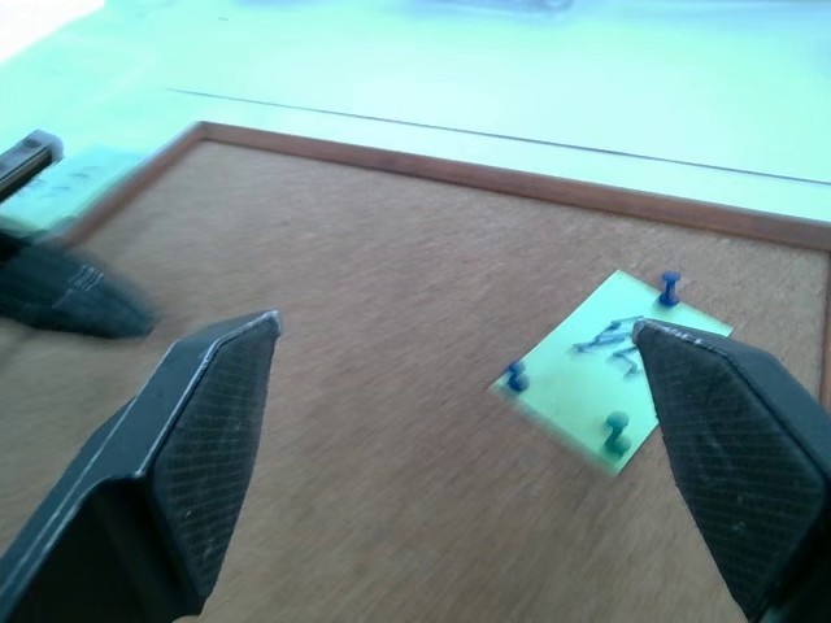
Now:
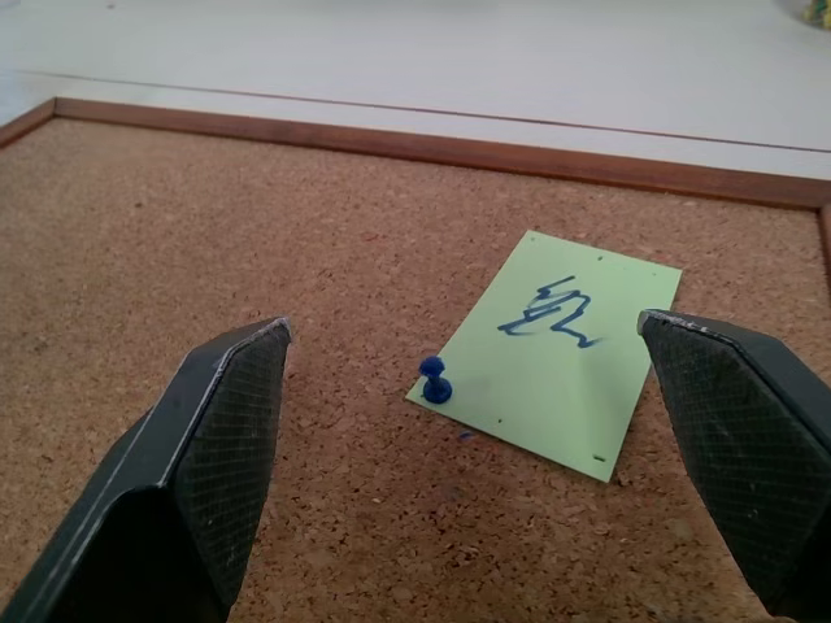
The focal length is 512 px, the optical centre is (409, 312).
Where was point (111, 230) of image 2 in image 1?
[266, 244]
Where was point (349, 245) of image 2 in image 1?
[451, 266]
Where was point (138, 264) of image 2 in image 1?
[291, 273]
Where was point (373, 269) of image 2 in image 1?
[470, 286]
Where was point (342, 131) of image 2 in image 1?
[440, 163]
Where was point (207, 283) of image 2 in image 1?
[345, 292]
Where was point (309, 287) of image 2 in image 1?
[423, 299]
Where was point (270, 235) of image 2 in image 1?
[389, 254]
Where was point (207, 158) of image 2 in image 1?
[331, 183]
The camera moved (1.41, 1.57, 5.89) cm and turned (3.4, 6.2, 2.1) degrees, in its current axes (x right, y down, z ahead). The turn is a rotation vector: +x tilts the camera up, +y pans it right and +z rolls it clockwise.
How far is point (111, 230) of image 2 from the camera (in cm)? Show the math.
In image 1: (266, 244)
Lens distortion: small
With the camera's turn undone = (266, 244) rotated by (-3.4, -6.2, -2.1) degrees = (203, 279)
Parallax in x = 203 - 111 = 92 px
Pixels from centre = 203 - 409 = -206 px
Depth = (focal length · move right - pixels from centre · move ahead) / parallax = (512 · 1.41 - (-206) · 5.89) / 92 = (721.92 - (-1213.34)) / 92 = 1935.26 / 92 = 21.0 cm
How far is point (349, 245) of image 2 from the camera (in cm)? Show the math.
In image 1: (451, 266)
Lens distortion: small
With the camera's turn undone = (451, 266) rotated by (-3.4, -6.2, -2.1) degrees = (394, 296)
Parallax in y = 296 - 245 = 51 px
Pixels from centre = 296 - 312 = -16 px
Depth = (focal length · move down - pixels from centre · move ahead) / parallax = (512 · 1.57 - (-16) · 5.89) / 51 = (803.84 - (-94.24)) / 51 = 898.08 / 51 = 17.6 cm
